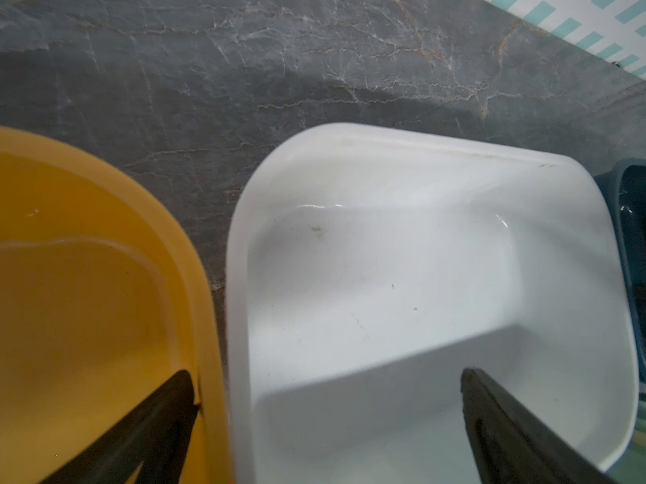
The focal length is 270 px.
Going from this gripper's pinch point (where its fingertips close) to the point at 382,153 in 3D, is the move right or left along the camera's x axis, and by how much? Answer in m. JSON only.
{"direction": "right", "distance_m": 0.027}

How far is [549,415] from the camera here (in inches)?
7.48

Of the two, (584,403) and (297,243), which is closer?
(297,243)

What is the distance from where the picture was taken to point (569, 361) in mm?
199

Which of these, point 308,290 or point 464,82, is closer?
point 308,290

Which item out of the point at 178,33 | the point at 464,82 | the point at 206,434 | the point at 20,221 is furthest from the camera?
the point at 464,82

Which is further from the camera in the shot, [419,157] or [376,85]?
[376,85]

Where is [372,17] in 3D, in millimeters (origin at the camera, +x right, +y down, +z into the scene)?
(37, -157, 198)

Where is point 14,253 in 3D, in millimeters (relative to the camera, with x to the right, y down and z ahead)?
(-120, 4, 105)

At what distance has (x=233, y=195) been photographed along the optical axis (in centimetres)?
14.4

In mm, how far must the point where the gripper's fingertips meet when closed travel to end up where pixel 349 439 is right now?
83

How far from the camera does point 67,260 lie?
0.112 meters

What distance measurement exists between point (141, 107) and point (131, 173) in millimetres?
32

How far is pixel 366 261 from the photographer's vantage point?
0.562ft

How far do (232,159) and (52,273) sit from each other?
0.088 meters

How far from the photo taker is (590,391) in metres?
0.183

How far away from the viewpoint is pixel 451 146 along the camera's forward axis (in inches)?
5.01

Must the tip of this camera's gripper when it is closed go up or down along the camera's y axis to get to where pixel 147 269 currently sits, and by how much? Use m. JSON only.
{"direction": "up", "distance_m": 0.037}

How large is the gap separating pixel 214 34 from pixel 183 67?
0.027m

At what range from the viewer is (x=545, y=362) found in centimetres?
21.0

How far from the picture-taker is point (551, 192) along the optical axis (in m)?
0.185

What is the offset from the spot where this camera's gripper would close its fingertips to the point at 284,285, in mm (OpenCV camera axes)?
(-22, -26, 53)

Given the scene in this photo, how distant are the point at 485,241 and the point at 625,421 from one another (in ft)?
0.417

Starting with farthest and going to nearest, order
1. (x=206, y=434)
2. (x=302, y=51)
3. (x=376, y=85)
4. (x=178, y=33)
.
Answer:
1. (x=376, y=85)
2. (x=302, y=51)
3. (x=178, y=33)
4. (x=206, y=434)

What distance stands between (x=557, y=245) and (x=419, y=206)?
4.44 inches

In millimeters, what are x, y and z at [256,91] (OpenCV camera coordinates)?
(-38, -82, 155)

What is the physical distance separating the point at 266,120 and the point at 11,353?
0.476ft
